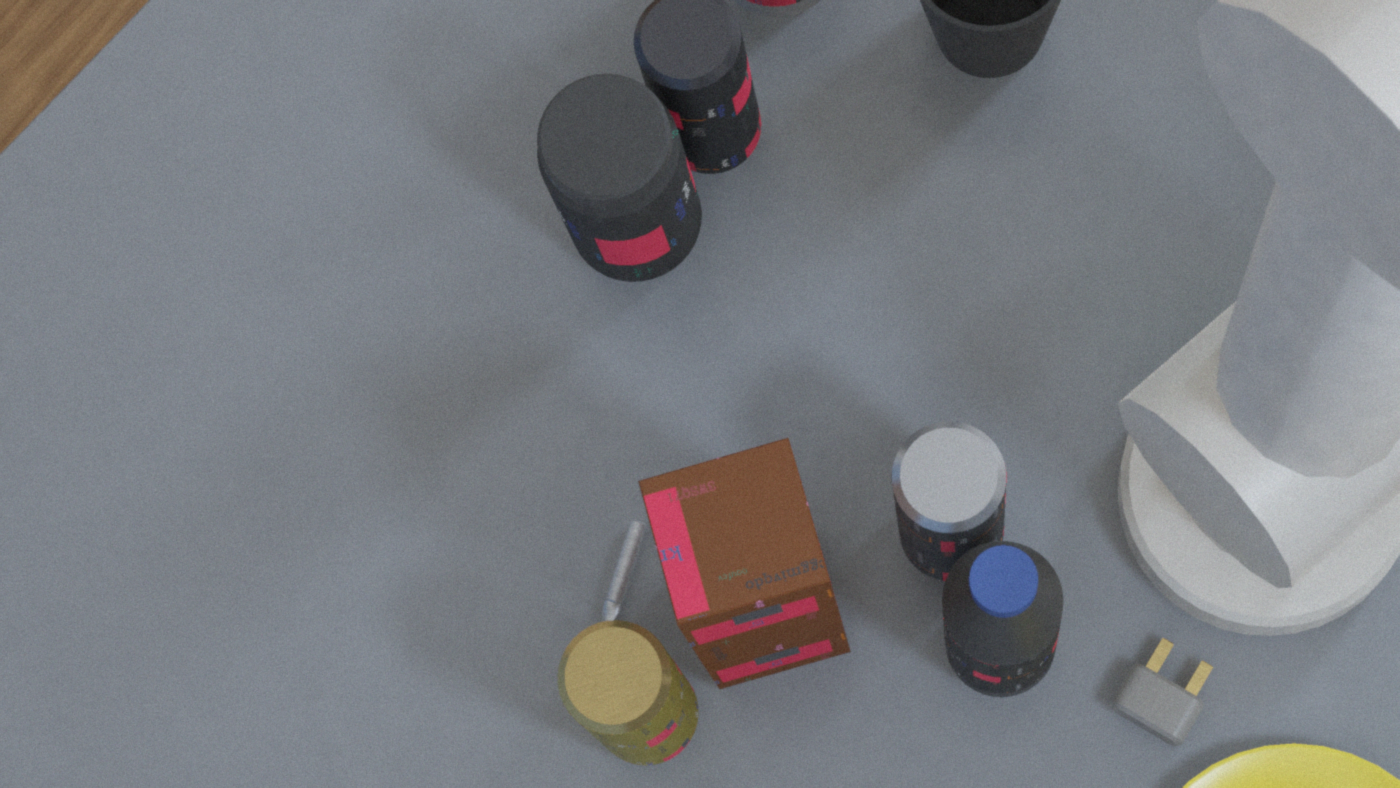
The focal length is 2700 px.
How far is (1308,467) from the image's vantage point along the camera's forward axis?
1.115 meters

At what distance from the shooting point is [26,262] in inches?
57.62

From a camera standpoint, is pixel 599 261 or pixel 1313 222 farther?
pixel 599 261

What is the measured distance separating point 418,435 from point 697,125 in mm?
222

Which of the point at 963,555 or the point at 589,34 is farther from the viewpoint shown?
the point at 589,34

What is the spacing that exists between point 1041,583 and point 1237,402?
15.5cm

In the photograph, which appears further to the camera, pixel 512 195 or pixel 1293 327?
pixel 512 195

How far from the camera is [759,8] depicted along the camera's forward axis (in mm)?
1447

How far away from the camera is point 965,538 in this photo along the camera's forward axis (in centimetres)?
126.2

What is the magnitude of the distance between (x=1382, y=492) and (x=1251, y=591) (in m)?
0.174

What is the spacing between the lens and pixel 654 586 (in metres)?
1.385

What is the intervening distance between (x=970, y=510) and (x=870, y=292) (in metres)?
0.204

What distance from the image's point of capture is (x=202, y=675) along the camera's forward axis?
4.583ft

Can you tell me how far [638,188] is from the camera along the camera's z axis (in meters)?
1.297

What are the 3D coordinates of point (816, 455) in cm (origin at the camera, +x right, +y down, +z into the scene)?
(6.0, 3.2, 139.3)

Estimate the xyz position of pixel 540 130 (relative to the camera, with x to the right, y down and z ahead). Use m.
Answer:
(-0.077, -0.128, 1.308)

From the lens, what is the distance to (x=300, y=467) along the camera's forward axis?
4.657ft

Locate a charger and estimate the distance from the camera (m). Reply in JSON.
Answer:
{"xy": [1160, 698], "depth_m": 1.323}
